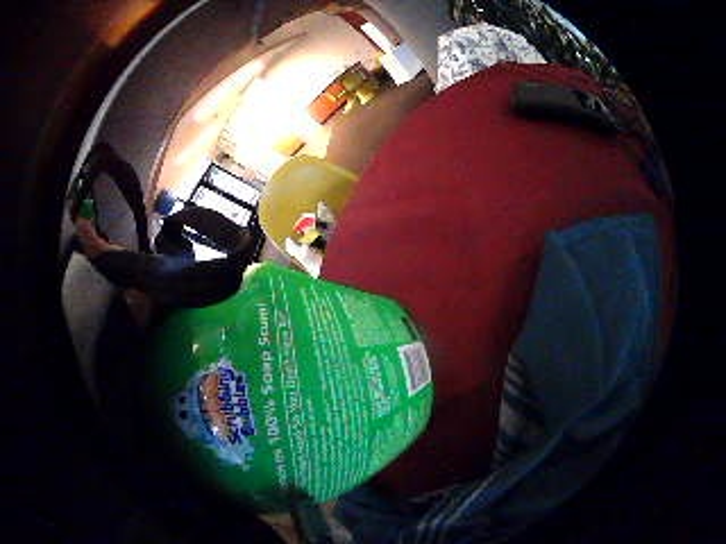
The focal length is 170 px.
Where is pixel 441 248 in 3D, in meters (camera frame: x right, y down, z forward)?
(0.056, -0.011, 0.125)

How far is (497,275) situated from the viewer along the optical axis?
0.09 meters

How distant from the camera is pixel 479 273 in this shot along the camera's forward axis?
0.10 meters

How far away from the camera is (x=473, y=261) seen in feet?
0.35

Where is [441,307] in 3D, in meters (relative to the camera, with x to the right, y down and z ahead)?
(0.053, 0.033, 0.116)

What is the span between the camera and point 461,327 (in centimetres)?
10.3

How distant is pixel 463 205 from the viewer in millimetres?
117

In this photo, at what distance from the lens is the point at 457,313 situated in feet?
0.35

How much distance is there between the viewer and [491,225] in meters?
0.10

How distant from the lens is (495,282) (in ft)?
0.31

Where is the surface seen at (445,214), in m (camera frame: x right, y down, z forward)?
(0.062, -0.038, 0.127)

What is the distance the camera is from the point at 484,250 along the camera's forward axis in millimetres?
102
